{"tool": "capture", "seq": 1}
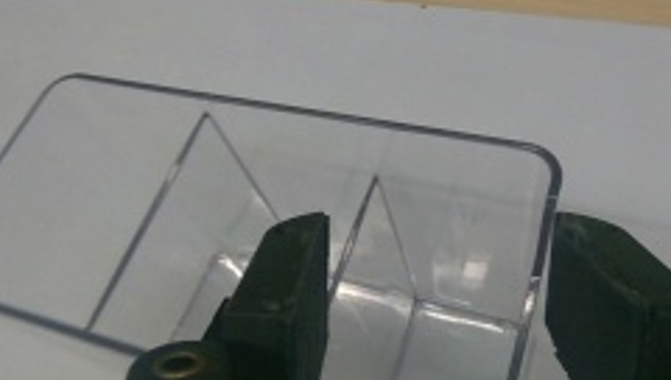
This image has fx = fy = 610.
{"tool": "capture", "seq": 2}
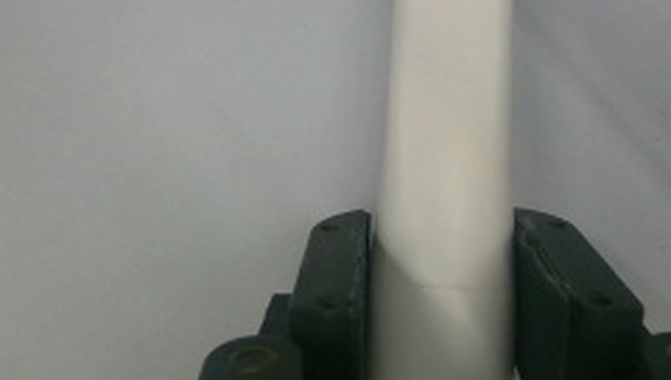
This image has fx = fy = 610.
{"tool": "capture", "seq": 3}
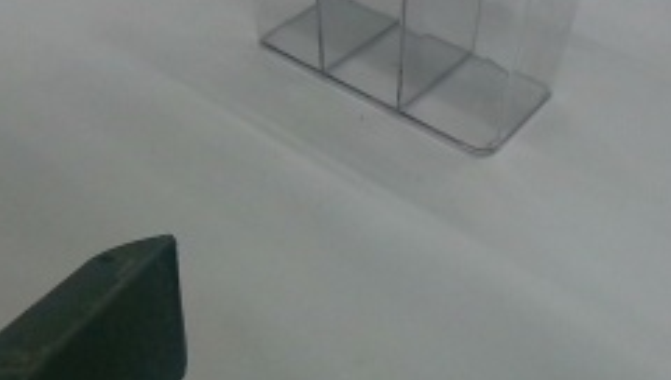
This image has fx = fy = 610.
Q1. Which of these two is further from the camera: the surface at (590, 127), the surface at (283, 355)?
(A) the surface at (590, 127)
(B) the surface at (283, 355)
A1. (A) the surface at (590, 127)

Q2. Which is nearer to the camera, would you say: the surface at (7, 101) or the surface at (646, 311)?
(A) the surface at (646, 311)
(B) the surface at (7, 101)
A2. (A) the surface at (646, 311)

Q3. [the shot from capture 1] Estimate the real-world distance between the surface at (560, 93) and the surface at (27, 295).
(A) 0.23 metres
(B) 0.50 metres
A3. (A) 0.23 metres

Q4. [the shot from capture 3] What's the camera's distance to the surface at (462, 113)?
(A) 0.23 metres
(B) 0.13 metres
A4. (A) 0.23 metres

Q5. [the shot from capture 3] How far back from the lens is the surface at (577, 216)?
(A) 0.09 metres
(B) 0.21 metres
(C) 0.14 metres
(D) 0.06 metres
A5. (B) 0.21 metres

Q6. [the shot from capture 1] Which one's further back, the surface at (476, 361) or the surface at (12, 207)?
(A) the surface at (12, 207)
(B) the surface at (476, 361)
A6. (A) the surface at (12, 207)

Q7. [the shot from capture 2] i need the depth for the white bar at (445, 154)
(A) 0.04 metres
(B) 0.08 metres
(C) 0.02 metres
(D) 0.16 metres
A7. (B) 0.08 metres

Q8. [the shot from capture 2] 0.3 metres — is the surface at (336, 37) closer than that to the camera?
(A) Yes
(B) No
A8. (A) Yes

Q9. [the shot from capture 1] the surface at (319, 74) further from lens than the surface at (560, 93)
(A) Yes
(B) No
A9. (A) Yes

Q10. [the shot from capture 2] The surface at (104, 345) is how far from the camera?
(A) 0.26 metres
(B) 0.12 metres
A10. (B) 0.12 metres

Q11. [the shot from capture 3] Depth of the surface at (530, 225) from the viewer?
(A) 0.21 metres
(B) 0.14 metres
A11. (A) 0.21 metres

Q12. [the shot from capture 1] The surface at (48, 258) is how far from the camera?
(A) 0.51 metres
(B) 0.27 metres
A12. (B) 0.27 metres

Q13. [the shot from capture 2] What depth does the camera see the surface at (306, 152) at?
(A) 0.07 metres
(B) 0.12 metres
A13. (B) 0.12 metres

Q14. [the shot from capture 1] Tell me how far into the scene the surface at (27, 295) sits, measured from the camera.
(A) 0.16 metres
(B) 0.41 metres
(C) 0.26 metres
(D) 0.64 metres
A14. (C) 0.26 metres

